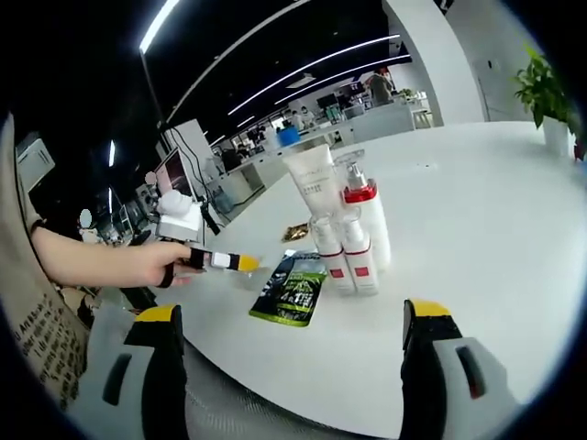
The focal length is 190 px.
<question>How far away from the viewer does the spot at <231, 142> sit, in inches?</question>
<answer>approximately 194.1 in</answer>
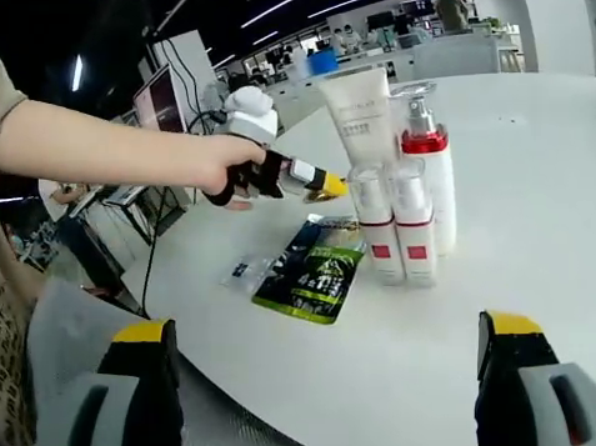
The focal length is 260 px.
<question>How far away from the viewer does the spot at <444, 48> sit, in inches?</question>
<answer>approximately 33.4 in</answer>
